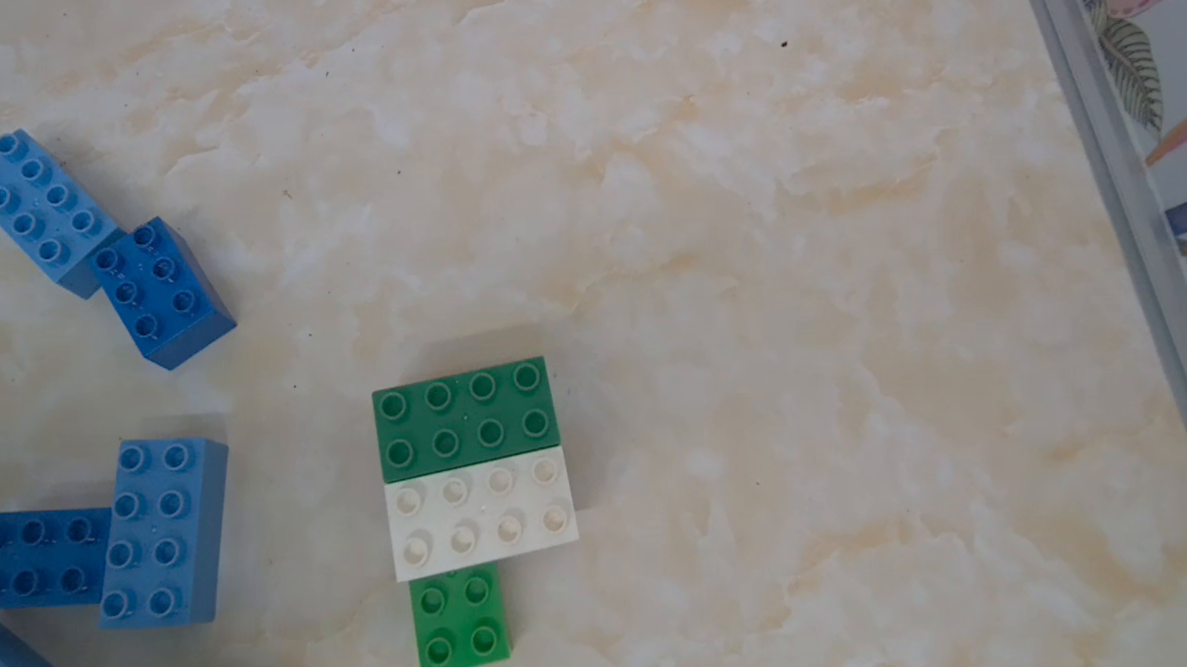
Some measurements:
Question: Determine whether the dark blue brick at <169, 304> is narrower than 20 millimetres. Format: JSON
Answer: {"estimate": false}

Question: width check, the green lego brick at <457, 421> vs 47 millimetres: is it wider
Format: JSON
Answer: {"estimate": false}

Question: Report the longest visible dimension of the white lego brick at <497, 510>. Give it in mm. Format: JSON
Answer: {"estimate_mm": 64}

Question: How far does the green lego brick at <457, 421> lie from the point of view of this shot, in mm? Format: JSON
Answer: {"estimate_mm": 247}

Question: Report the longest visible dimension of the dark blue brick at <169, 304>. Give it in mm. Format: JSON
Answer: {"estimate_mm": 53}

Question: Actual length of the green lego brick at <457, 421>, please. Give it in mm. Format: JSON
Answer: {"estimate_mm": 64}

